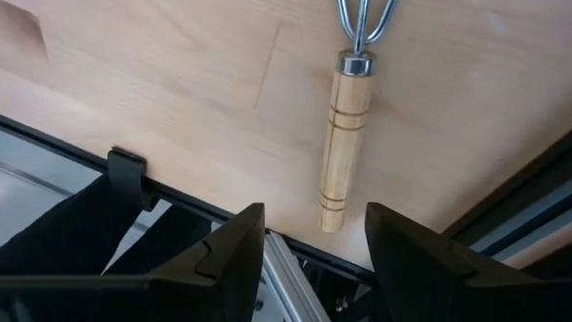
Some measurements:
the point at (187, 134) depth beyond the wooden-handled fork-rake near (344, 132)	2.0 inches
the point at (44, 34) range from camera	6.4 inches
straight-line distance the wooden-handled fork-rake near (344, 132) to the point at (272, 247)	4.2 inches
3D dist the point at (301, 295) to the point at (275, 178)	2.9 inches
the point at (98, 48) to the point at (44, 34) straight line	1.3 inches
